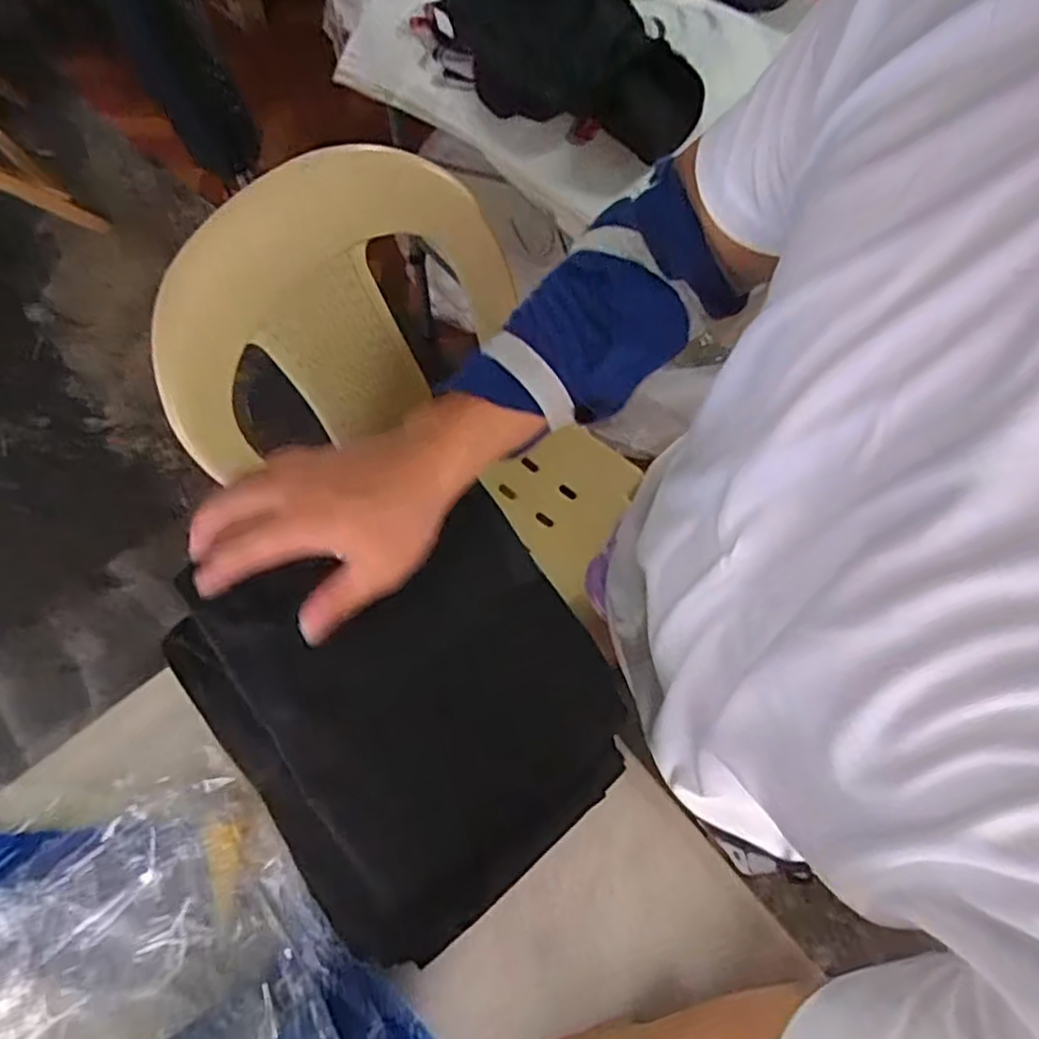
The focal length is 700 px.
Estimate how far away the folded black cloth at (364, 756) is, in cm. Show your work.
Edge pixels: (189, 568), (435, 958)
Actual size ≈ 32.6 cm
Size in pixels = √((435 − 189)² + (958 − 568)²) = 461 px
Depth = focal length × actual size ÷ size in pixels = 700 × 32.6 ÷ 461 = 49.5 cm
